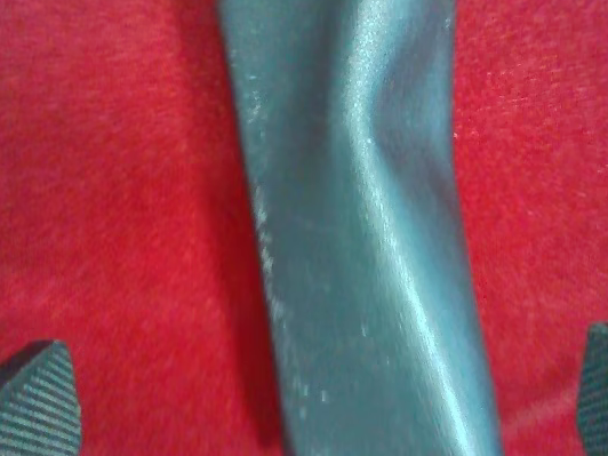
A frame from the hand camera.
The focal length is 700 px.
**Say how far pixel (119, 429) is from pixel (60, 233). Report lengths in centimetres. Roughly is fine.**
Roughly 7 cm.

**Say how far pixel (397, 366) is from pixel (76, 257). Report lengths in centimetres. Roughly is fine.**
Roughly 11 cm.

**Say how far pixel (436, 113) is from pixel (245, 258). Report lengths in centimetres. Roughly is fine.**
Roughly 8 cm.

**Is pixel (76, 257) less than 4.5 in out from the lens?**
nope

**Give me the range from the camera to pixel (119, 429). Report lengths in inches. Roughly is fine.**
That's 9 in.

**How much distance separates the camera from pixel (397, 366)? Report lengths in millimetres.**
Approximately 195 mm.

